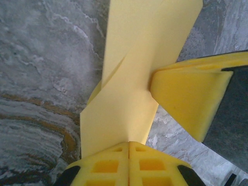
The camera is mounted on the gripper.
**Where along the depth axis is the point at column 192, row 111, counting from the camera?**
0.071 metres

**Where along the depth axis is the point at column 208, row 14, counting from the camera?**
0.121 metres

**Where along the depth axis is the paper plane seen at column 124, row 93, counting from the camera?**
0.079 metres

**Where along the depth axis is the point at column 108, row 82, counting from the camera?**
0.072 metres

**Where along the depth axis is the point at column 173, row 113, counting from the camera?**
0.080 metres

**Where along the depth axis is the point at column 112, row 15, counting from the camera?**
0.066 metres

